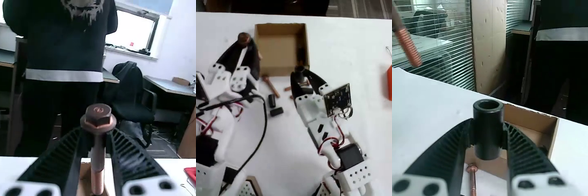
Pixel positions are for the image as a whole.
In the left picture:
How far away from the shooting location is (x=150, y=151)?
210.8 cm

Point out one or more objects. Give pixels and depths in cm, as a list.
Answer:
- copper bolt (98,118): 11.8 cm

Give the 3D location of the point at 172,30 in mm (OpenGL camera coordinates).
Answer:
(1006, 917, -2464)

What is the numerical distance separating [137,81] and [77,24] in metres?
1.53

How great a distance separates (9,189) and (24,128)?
1023mm

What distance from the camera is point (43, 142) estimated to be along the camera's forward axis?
106.8 cm

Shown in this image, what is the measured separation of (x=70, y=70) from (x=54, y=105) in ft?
0.73

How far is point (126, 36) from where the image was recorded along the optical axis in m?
2.40

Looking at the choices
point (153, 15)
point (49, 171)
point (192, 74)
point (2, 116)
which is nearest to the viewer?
point (49, 171)

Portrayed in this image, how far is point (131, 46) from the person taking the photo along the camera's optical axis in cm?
246.6

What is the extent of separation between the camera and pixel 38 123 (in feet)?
3.26

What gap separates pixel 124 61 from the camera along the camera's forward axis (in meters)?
2.41

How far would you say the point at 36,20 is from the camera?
0.81 m

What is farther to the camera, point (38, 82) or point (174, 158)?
point (174, 158)

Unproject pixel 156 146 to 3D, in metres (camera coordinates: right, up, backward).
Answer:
(0.719, -0.598, -2.249)

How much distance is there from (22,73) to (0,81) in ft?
3.13

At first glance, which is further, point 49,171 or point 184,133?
point 184,133

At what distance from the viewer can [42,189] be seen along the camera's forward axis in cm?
7.2
